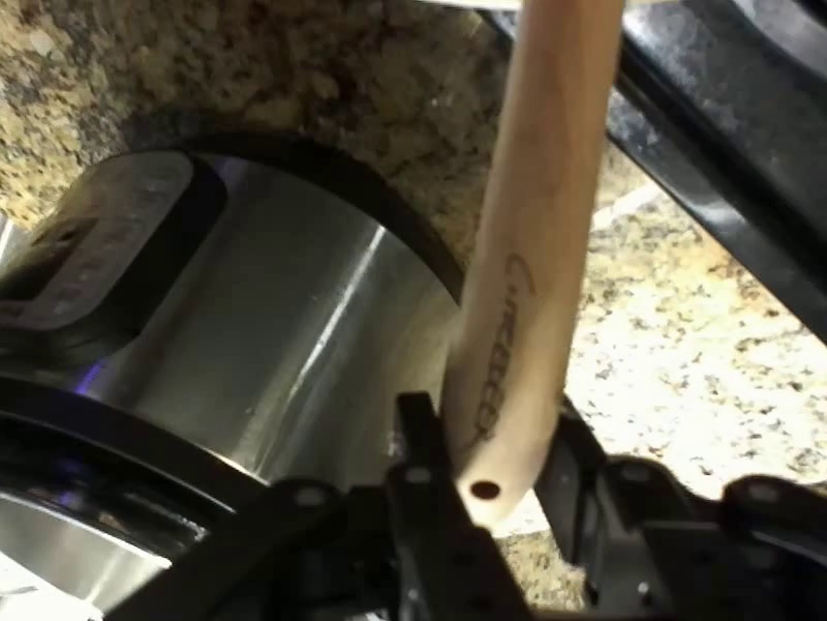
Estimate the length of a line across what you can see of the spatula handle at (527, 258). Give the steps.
True size ≈ 2.1 cm
Edge pixels: (476, 248), (584, 270)
Size in pixels = √((584 - 476)² + (270 - 248)²) = 110 px
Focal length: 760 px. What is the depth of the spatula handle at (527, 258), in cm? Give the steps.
Distance from the camera = focal length · true size / size in pixels = 760 · 2.1 / 110 = 14.5 cm
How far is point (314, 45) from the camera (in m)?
0.332
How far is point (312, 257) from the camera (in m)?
0.323
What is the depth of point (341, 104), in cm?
35.2
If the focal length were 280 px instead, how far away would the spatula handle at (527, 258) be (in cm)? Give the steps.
Distance from the camera = focal length · true size / size in pixels = 280 · 2.1 / 110 = 5.3 cm
